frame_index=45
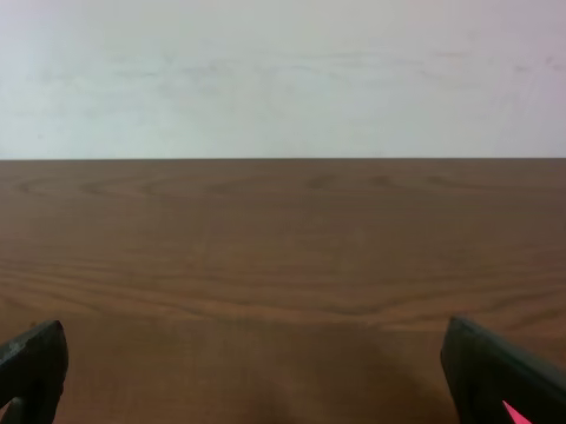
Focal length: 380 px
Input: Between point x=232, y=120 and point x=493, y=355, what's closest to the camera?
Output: Point x=493, y=355 is closer.
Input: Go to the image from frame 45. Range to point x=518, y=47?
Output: Looks like 20.3 in.
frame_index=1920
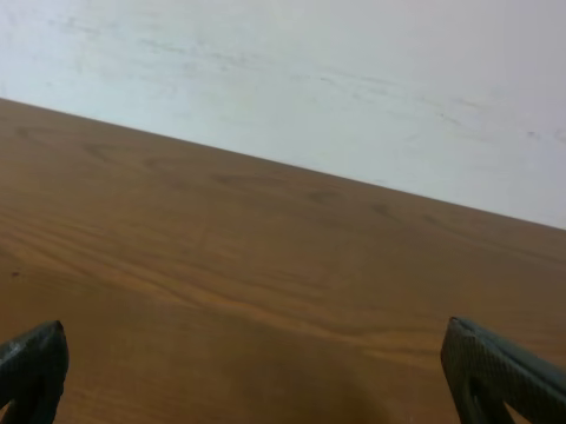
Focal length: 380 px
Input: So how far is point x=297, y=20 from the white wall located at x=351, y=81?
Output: I get 4.3 in.
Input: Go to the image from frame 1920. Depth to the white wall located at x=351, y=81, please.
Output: The camera is 21.5 in from the white wall located at x=351, y=81.
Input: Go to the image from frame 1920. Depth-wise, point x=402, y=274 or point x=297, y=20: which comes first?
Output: Should be point x=402, y=274.
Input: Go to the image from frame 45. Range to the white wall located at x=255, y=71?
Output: I'd estimate 21.5 in.
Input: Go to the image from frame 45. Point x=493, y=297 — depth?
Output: Around 13.5 in.
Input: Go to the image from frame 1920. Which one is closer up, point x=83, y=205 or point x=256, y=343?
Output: Point x=256, y=343 is nearer the lens.
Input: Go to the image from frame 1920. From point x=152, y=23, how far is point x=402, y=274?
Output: Just about 18.9 in.
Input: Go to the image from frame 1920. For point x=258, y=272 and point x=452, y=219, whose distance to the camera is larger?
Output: Point x=452, y=219 is further away.
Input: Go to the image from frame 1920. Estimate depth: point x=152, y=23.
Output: 21.2 in, roughly.
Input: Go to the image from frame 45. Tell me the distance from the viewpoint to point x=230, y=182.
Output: Depth: 21.4 in.
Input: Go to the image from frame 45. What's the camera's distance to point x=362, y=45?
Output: That's 20.6 in.
